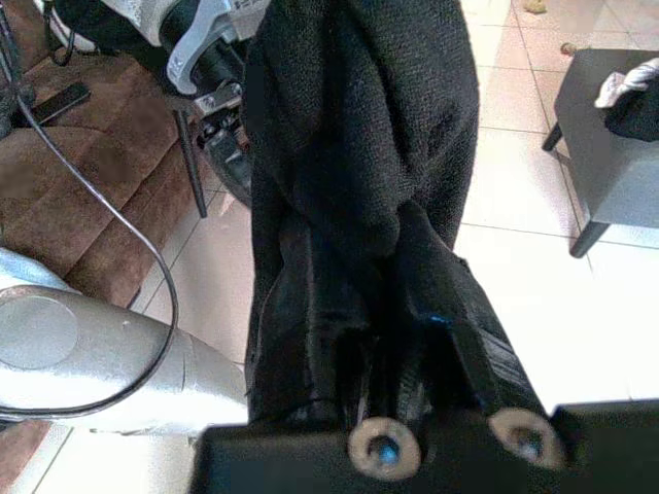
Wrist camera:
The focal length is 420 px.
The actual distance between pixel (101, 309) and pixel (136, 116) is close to 74 centimeters.
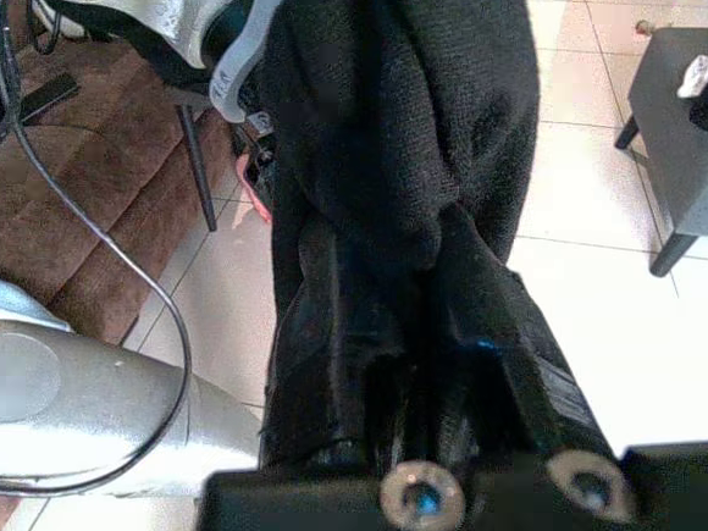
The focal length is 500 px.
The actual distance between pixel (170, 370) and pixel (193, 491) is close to 9 centimeters.
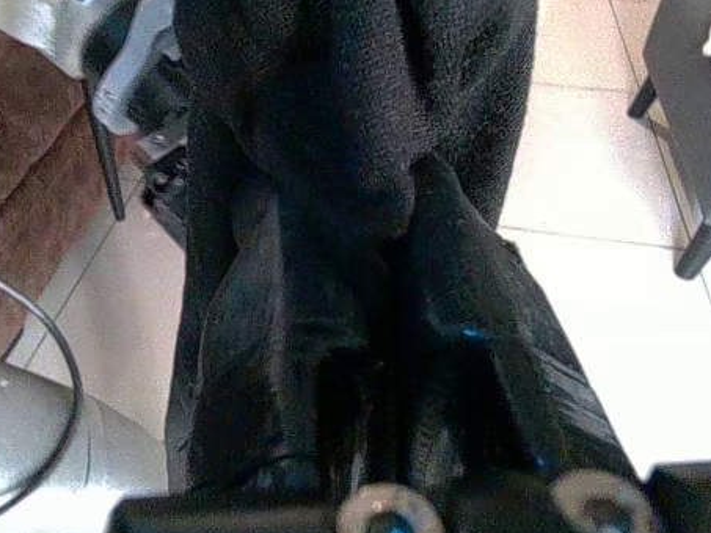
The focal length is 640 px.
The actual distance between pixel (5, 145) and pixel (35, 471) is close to 72 centimeters.
